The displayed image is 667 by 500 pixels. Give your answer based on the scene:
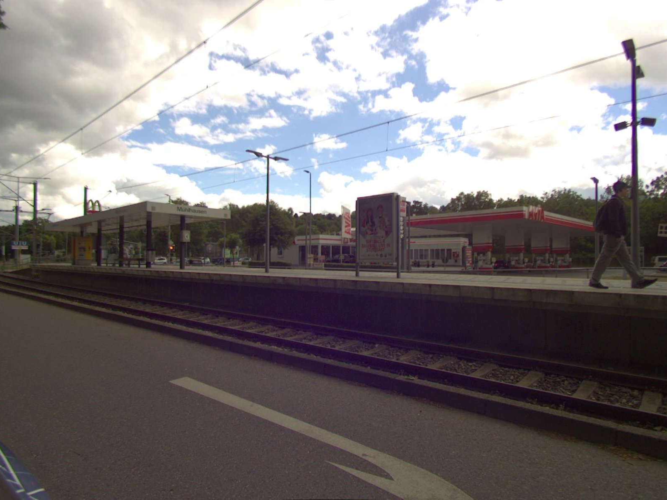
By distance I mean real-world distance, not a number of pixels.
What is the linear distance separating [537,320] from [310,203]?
34953 mm

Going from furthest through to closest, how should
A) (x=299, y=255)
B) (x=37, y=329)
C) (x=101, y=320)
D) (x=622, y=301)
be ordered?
(x=299, y=255), (x=101, y=320), (x=37, y=329), (x=622, y=301)

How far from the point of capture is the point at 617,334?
6.42 m

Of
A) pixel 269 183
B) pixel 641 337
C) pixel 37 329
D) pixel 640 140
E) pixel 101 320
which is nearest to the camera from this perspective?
pixel 641 337

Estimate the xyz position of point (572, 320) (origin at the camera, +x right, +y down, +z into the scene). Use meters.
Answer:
(3.91, 1.12, 6.82)

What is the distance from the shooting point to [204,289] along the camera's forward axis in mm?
14468

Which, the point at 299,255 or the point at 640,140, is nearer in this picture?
the point at 640,140

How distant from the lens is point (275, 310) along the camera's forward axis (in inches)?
465

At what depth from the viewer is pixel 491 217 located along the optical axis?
38651 mm

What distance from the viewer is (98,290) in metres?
21.1

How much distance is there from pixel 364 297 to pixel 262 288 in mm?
3123

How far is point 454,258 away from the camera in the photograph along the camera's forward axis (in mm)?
72109

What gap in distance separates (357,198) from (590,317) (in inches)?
268

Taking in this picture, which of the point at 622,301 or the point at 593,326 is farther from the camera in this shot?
the point at 593,326

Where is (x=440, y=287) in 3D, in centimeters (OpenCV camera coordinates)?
(198, 67, 767)

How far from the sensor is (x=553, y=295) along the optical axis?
253 inches

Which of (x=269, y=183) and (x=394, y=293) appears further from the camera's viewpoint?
(x=269, y=183)

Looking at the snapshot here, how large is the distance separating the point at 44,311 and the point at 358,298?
856cm

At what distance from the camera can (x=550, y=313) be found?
706 centimetres

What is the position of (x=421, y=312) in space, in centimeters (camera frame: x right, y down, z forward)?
(184, 126, 867)

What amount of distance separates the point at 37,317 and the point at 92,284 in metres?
13.3

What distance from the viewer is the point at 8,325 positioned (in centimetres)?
895

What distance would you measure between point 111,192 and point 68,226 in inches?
491
